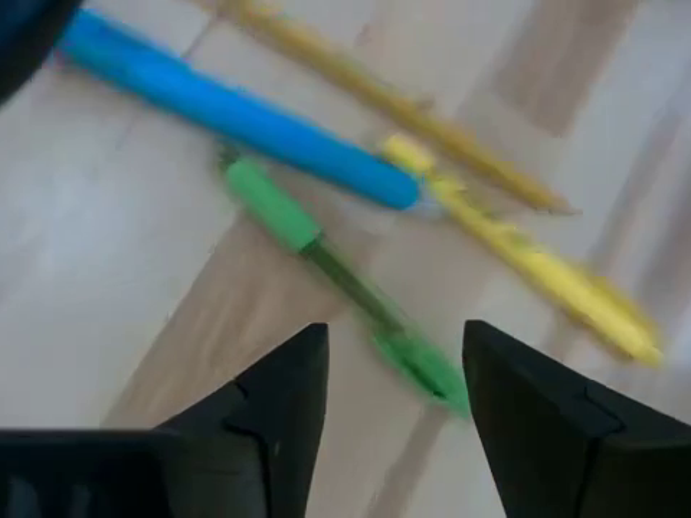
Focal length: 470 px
I need the actual distance from the bench at [51, 288] to the green pen at [340, 281], not the on-screen one.

~9 cm

From where this photo was taken, how far away is the spot at pixel [344, 43]?

~17 cm

Could you estimate how far the green pen at [340, 281] is from the camera?

~16 cm

What is the distance between the camera and the spot at pixel [580, 146]?

~19 cm

is the spot at pixel [143, 166] closer than 8 cm to the camera

no

